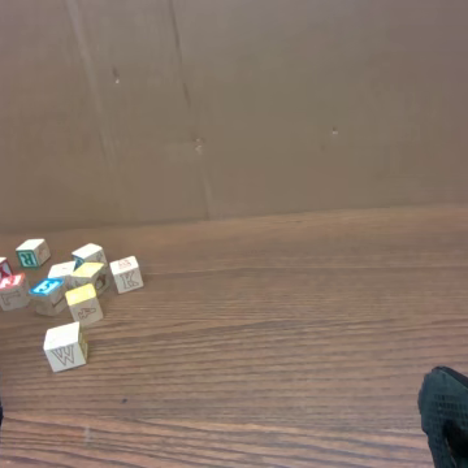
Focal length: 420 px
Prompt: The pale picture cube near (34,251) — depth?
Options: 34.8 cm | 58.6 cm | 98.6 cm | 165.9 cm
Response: 58.6 cm

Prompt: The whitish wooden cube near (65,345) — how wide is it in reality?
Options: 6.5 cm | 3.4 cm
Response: 3.4 cm

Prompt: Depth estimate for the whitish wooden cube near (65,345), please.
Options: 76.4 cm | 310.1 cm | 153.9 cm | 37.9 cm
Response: 37.9 cm

